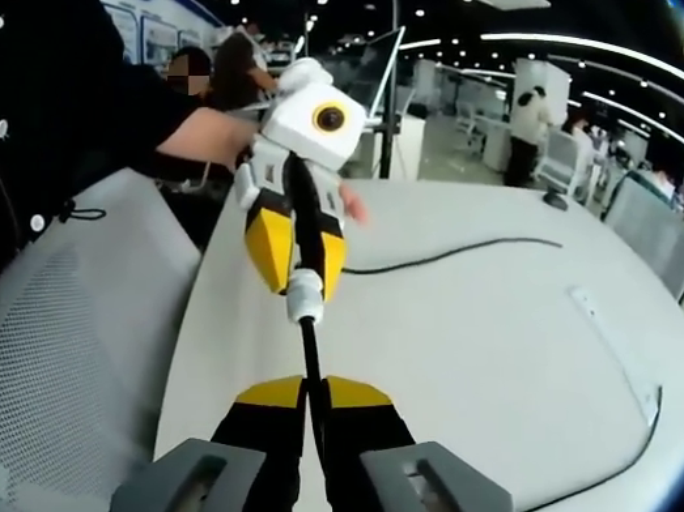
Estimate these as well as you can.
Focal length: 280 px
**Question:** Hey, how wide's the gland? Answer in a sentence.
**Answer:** To grasp the gland, the gripper must open about 1.9 centimeters.

